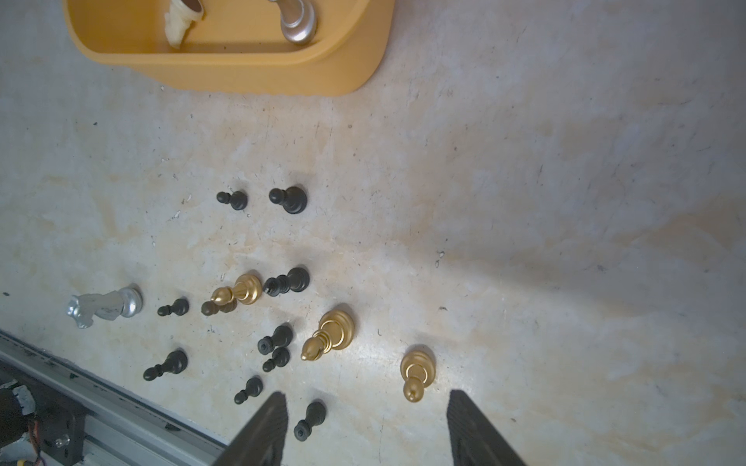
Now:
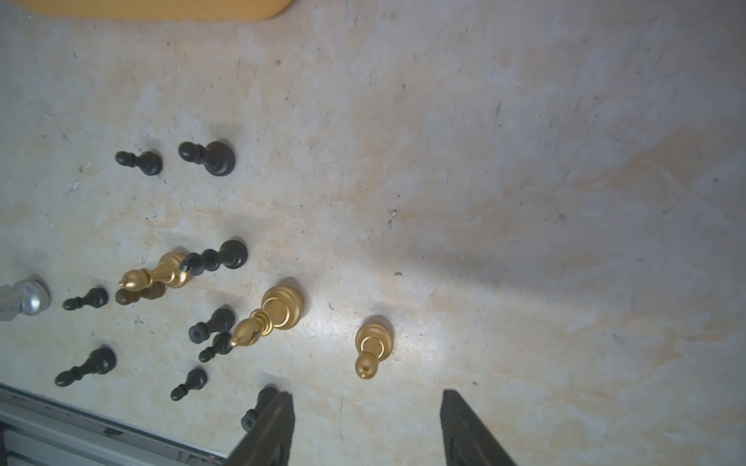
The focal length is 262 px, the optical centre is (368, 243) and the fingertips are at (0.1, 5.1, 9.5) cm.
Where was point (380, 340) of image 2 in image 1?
[424, 368]
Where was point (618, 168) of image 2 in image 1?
[656, 227]
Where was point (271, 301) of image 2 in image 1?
[329, 323]
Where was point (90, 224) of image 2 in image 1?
[183, 245]
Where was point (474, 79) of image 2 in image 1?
[518, 145]
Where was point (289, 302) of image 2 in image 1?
[344, 325]
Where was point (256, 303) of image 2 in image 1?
[312, 323]
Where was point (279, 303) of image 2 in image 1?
[336, 325]
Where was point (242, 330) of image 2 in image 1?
[310, 347]
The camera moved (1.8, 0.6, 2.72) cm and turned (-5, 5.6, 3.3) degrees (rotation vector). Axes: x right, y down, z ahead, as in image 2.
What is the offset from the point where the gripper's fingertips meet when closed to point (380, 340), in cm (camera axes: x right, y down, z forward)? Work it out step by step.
In image 1: (424, 368)
Lens distortion: small
Without the rotation = (424, 368) rotated by (5, -5.6, -3.3) degrees = (402, 337)
Parallax in x = 402 - 380 = 22 px
Pixels from centre = 402 - 368 = 34 px
Depth = (focal length * move right - pixels from centre * move ahead) / parallax = (262 * 1.8 - 34 * 2.72) / 22 = (471.6 - 92.48) / 22 = 379.12 / 22 = 17.2 cm
Right of the camera: about 0.8 cm
Down from the camera: about 6.0 cm
Offset = (right, down, depth) - fingertips = (0.8, 6.0, 17.2) - (0.1, 5.1, 9.5) = (0.7, 0.9, 7.7) cm
Would closing now pinch that exact spot? no
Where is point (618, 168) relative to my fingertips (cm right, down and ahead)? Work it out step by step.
In image 1: (656, 227)
Lens distortion: small, but non-square pixels can throw off triangulation
Depth by eye: about 14.4 cm
Right of the camera: about 13.8 cm
Down from the camera: about -3.9 cm
Offset = (right, down, depth) - fingertips = (13.8, -3.9, 14.4) - (0.1, 5.1, 9.5) = (13.7, -9.0, 4.9) cm
Would closing now pinch that exact spot? no
